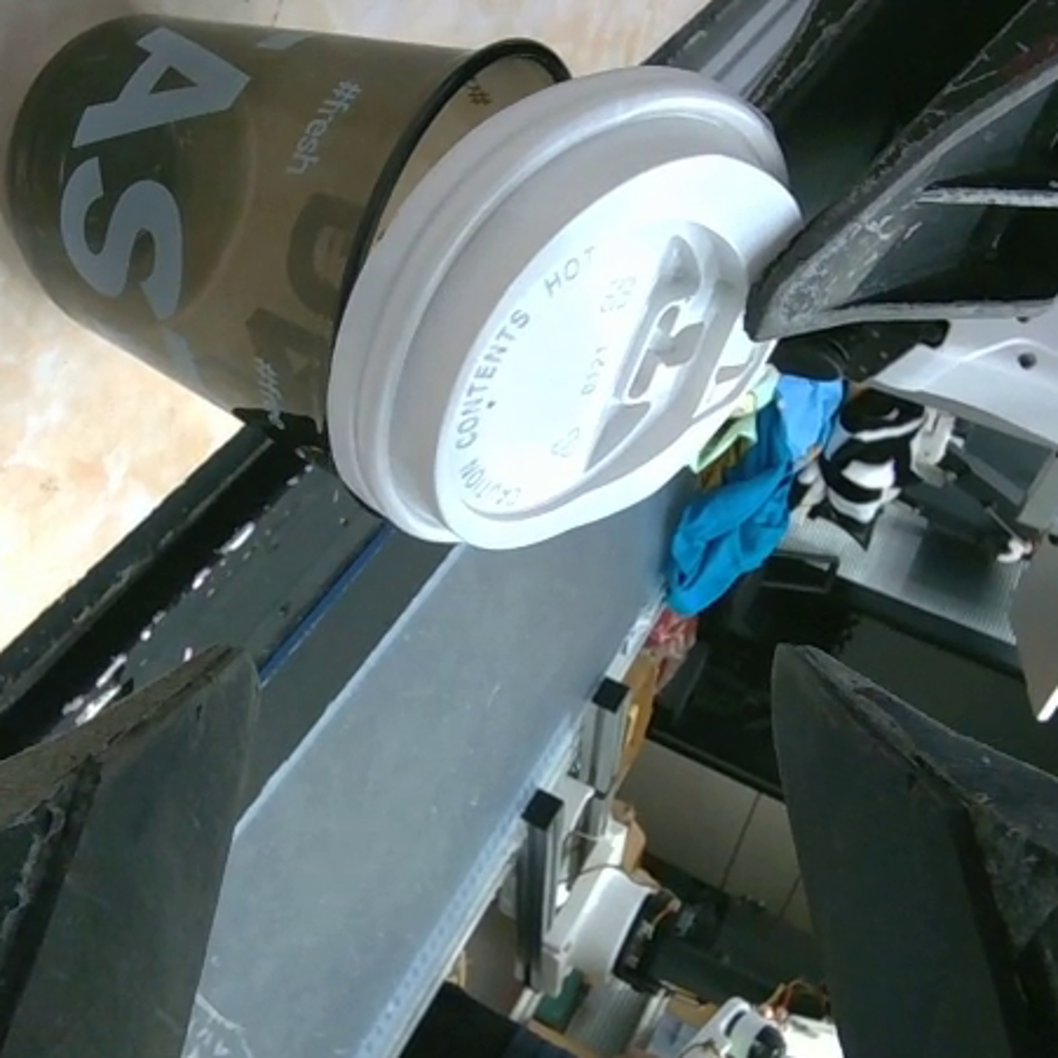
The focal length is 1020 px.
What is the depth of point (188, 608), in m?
0.307
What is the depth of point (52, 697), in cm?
27.1
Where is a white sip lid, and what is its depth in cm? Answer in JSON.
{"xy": [552, 360], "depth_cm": 15.2}
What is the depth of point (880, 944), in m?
0.105
